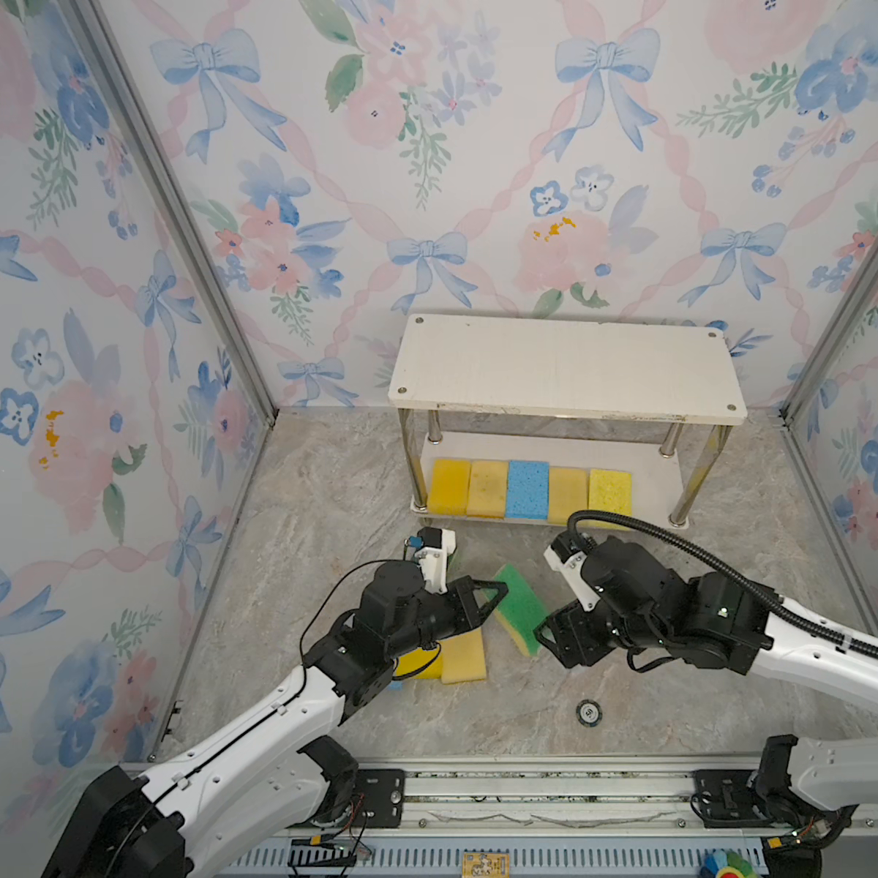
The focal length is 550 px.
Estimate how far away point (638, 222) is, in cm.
94.4
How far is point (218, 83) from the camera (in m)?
0.778
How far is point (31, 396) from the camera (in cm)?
61.8
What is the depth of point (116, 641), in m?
0.770
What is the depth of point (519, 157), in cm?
86.4
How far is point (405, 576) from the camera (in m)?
0.624
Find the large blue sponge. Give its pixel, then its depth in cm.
(527, 481), 100.9 cm
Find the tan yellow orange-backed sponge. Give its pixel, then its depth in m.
(488, 481), 1.002 m
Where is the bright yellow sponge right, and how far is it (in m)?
(447, 486), 0.981 m
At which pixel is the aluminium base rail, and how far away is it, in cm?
(415, 817), 74.4 cm
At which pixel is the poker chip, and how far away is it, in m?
(587, 713), 0.830 m
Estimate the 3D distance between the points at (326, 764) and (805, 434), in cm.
114.6
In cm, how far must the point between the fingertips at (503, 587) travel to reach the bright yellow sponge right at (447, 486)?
26.1
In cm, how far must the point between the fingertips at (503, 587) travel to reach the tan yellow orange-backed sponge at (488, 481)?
26.6
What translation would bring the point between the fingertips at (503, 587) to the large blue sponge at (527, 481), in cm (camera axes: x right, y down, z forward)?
4.5, -14.5, 22.8
